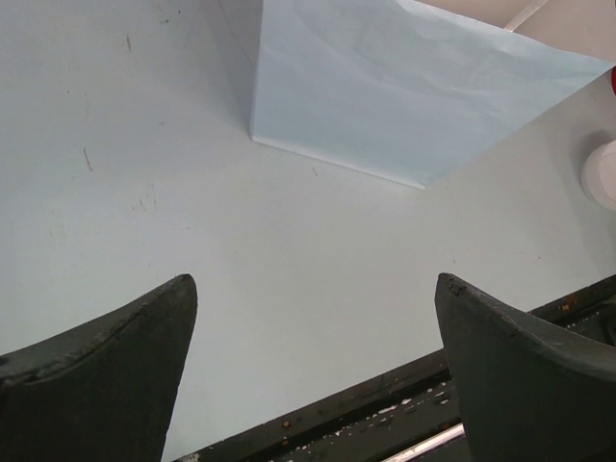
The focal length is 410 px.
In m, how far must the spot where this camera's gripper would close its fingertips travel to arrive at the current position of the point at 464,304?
0.05

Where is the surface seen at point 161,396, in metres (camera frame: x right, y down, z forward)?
(-0.041, 0.046, 0.116)

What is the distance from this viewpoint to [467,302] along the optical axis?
116mm

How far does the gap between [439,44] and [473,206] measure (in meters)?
0.30

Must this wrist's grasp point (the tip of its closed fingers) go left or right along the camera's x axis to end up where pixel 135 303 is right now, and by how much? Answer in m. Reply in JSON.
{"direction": "left", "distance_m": 0.050}

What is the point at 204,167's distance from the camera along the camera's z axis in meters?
0.45

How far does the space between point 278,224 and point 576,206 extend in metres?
0.39

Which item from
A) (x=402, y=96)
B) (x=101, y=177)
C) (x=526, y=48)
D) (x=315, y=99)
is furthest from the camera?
(x=101, y=177)

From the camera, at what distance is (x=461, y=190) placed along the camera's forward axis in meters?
0.50

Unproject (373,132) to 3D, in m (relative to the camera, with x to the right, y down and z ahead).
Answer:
(0.061, -0.090, 0.377)

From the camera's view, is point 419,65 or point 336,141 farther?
point 336,141

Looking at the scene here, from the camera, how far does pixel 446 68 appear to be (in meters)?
0.26

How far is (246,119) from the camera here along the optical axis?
470mm

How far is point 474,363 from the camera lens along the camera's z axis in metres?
0.11

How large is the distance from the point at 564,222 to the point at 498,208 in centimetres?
9.8

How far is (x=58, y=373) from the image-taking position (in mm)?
71

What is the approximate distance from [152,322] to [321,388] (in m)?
0.36

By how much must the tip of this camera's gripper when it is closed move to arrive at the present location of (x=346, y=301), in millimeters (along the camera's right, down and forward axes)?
(39, 60, 307)

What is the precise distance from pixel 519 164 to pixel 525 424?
513 mm

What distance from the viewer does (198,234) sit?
0.44m

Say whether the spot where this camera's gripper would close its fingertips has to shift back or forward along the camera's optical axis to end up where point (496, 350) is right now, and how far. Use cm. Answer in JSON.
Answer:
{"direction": "back", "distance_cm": 5.3}

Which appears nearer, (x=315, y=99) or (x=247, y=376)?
(x=315, y=99)

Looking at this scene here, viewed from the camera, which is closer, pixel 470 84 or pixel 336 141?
pixel 470 84

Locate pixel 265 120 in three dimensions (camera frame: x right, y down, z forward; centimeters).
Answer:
(-4.2, -10.9, 41.2)

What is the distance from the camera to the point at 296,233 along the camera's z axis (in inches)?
18.07

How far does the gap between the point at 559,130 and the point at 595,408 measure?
59.0 cm

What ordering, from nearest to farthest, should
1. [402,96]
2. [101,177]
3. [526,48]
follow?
[526,48], [402,96], [101,177]
